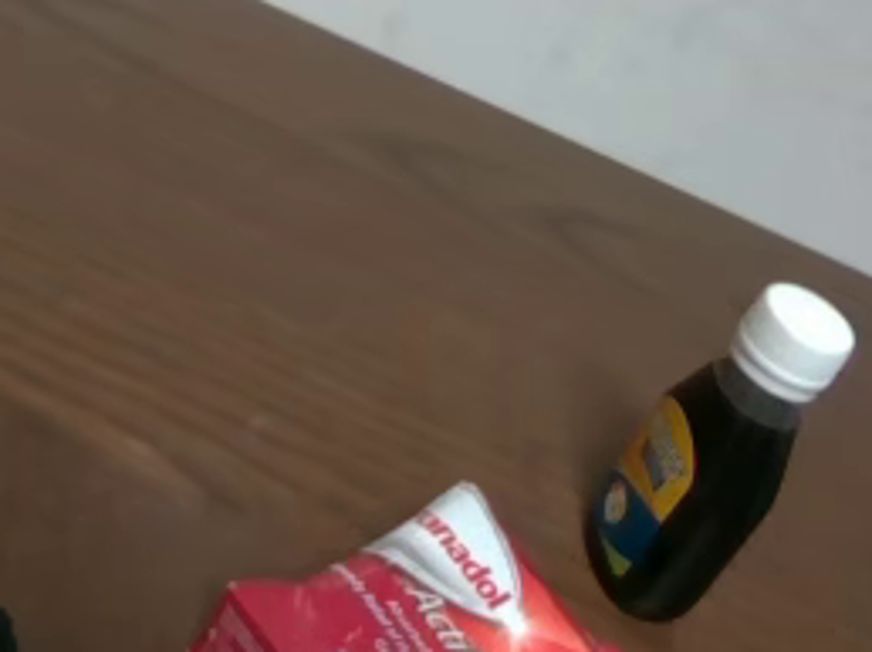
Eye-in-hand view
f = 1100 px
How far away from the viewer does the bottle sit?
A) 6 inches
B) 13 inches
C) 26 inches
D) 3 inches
B

